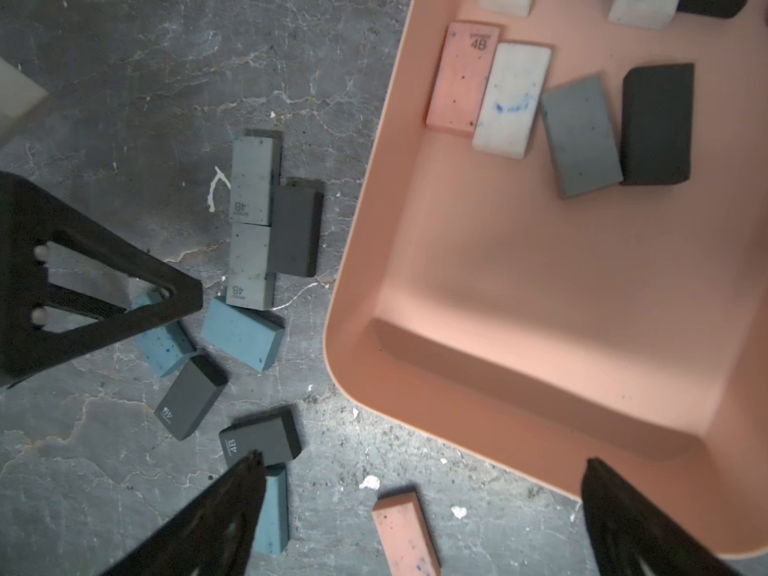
Q1. If this photo were mirrored horizontally, which would appear on the left, the dark eraser located at (656, 138) or the pink rectangular rubber eraser located at (470, 42)?
A1. the dark eraser

Q2. From the camera's view, a person staring at the dark eraser located at (656, 138) hears 'look at the pink rectangular rubber eraser located at (470, 42)'. Which way do they turn, left or right?
A2. left

Q3. If objects were handed over in order from the top of the image to the bottom, which of the black eraser located at (269, 435) or the dark eraser located at (656, 138) would be handed over first?
A3. the dark eraser

Q4. Suppose the picture is drawn on a screen starting at its bottom row. Which shows up first, the black eraser located at (269, 435) or the pink rectangular rubber eraser located at (470, 42)?
A4. the black eraser

